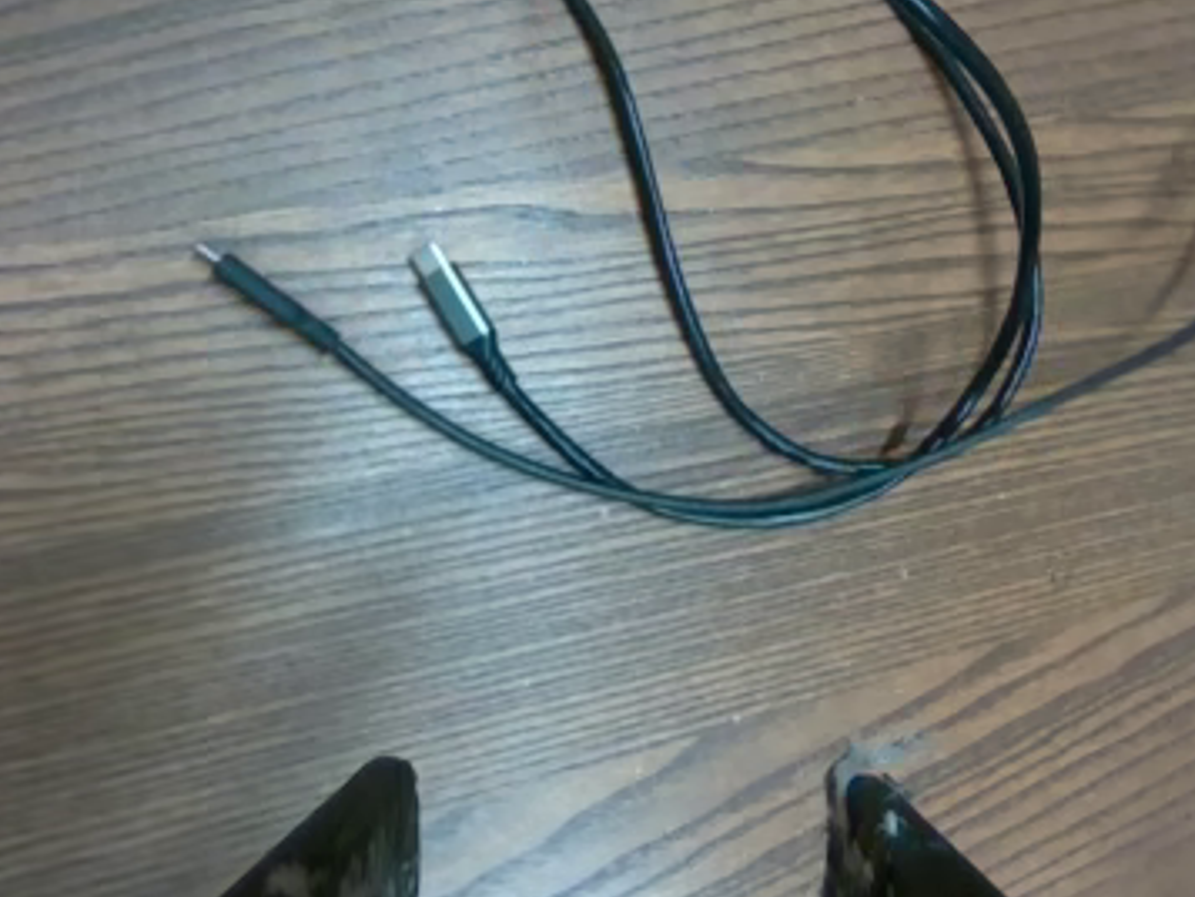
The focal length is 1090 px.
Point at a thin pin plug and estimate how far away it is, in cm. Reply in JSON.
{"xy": [440, 272], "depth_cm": 29.1}
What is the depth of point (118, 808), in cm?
26.7
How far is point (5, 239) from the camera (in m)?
0.261
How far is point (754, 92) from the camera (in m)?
0.323
